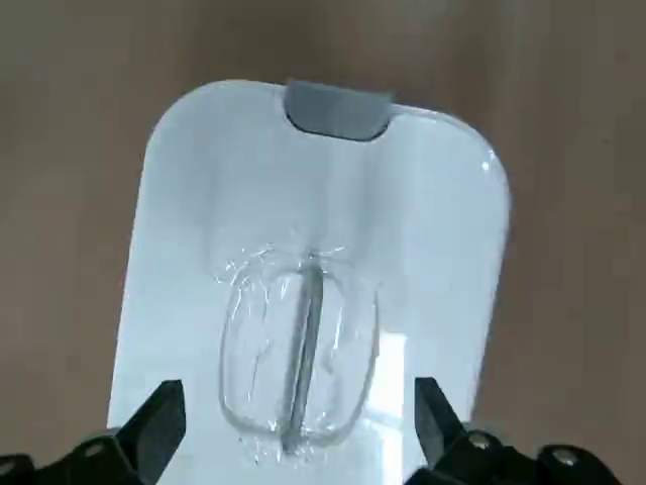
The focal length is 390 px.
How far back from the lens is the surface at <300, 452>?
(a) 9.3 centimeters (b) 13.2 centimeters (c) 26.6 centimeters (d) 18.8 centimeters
c
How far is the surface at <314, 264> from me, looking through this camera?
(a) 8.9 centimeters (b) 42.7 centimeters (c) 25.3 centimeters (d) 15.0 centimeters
c
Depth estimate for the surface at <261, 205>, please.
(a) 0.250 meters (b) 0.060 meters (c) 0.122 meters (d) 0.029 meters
a
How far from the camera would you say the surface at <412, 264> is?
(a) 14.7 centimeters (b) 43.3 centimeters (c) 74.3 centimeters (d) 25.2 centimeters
d
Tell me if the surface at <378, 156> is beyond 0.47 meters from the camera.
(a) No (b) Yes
a
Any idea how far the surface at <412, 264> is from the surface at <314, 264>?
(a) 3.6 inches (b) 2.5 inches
b
